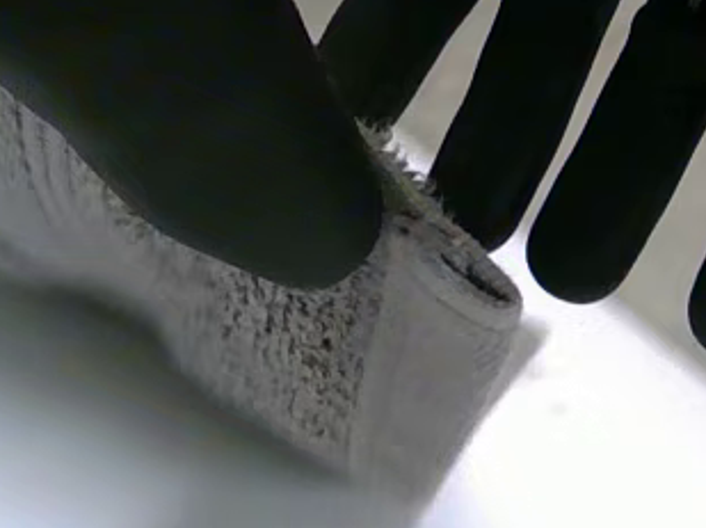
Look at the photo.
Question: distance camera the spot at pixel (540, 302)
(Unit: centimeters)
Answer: 54.5 cm.

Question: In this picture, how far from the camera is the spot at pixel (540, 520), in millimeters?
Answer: 413 mm.

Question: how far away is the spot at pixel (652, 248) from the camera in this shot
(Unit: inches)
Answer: 22.7 in.

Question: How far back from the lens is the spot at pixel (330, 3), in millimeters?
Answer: 653 mm.

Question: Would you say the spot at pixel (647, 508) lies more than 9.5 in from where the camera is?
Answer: Yes.

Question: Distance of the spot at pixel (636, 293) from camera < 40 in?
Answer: Yes.

